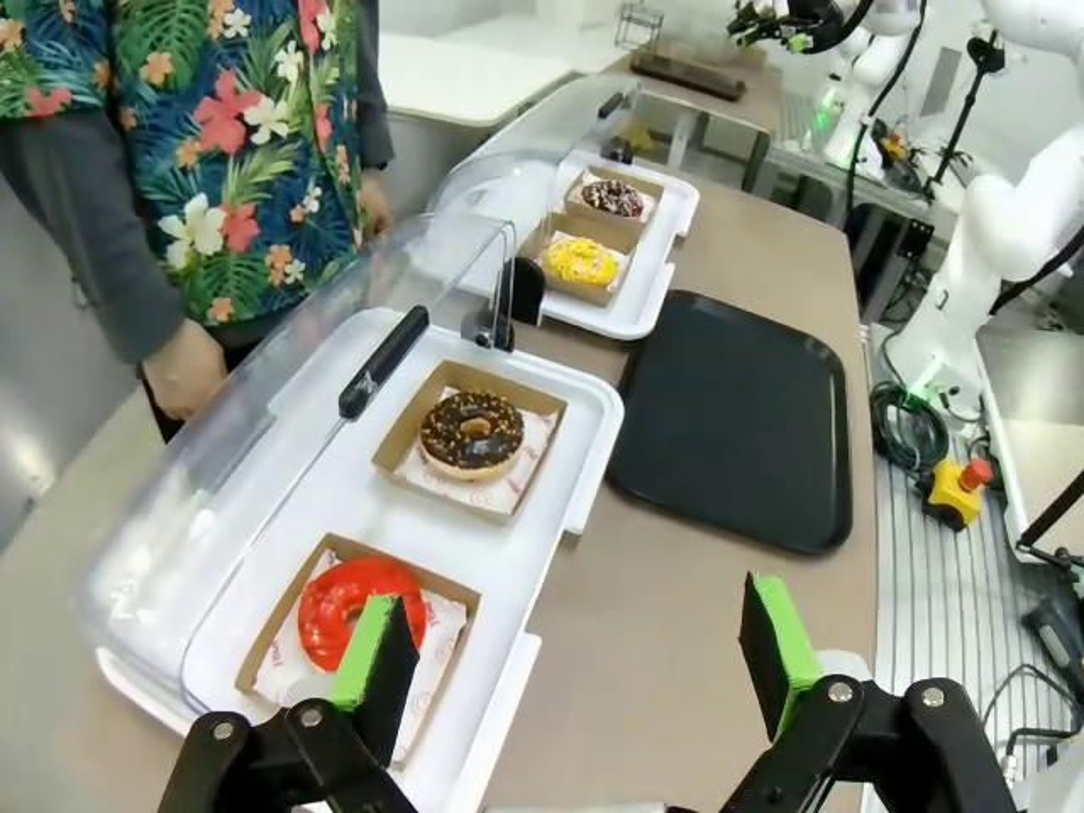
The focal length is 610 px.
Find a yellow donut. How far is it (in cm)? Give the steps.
Pixel: (585, 261)
Endpoints: (545, 254), (617, 266)
Apparent size = √((617 − 545)² + (266 − 254)²) = 73 px
Physical size ≈ 9.1 cm
Distance = focal length × physical size ÷ apparent size = 610 × 9.1 ÷ 73 = 76.0 cm
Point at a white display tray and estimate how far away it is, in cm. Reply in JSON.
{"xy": [341, 495], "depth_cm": 50.4}
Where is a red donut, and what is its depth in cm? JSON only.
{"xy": [332, 600], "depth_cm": 40.3}
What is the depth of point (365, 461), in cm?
53.0
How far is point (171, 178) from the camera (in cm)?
46.6
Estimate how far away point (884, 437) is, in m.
0.82
